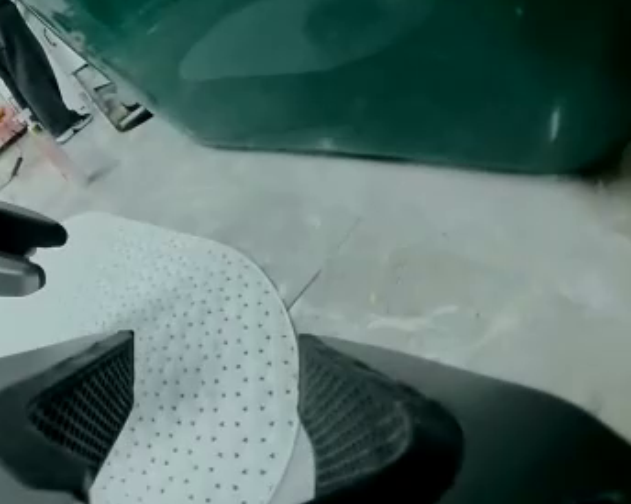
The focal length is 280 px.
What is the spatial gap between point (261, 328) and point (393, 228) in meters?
0.165

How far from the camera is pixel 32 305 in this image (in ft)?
1.035

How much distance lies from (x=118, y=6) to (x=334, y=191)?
1.204 ft

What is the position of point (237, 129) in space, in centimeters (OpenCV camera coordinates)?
(-11.0, -18.4, 37.8)

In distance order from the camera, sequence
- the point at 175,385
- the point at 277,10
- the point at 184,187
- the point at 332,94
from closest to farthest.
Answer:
the point at 277,10 → the point at 175,385 → the point at 332,94 → the point at 184,187

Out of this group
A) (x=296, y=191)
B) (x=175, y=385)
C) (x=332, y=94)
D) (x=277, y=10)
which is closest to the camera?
(x=277, y=10)

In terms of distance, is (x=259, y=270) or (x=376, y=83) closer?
(x=376, y=83)

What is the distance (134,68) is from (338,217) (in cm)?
37.7

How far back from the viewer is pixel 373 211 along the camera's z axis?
1.034 ft

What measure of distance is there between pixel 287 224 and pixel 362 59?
0.192 meters

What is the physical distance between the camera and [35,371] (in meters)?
0.046

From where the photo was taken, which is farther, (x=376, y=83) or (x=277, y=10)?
(x=376, y=83)

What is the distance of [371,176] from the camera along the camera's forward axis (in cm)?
34.4

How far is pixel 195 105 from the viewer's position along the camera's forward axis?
35.0 centimetres

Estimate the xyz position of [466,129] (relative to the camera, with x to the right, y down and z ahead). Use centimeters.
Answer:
(15.4, -11.1, 25.8)

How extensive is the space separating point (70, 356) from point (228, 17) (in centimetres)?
30.2

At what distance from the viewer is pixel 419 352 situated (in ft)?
0.747

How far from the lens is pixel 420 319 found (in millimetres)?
242

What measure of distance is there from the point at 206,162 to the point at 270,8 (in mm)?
316

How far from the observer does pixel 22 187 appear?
0.734 metres

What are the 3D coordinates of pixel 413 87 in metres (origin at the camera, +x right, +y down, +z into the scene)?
(0.099, -0.144, 0.236)

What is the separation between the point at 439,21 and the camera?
17.3 cm

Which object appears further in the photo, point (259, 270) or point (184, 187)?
point (184, 187)
